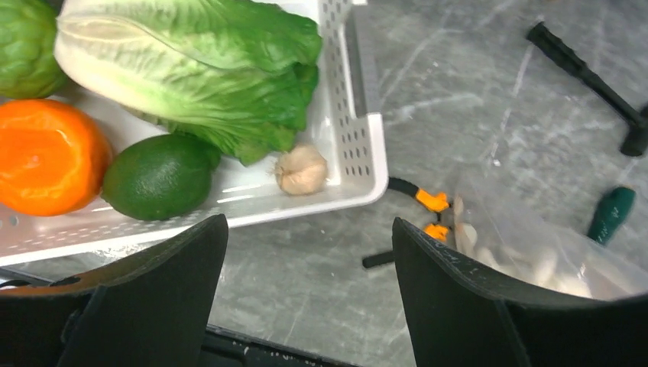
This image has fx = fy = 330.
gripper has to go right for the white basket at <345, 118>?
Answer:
Yes.
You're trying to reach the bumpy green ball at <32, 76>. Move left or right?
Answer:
The answer is left.
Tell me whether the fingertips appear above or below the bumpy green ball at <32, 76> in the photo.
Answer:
The fingertips appear below the bumpy green ball at <32, 76> in the photo.
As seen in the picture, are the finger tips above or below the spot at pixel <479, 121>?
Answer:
In the picture, the finger tips are below the spot at pixel <479, 121>.
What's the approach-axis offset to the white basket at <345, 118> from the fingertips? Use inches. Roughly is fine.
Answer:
The white basket at <345, 118> is 6 in ahead.
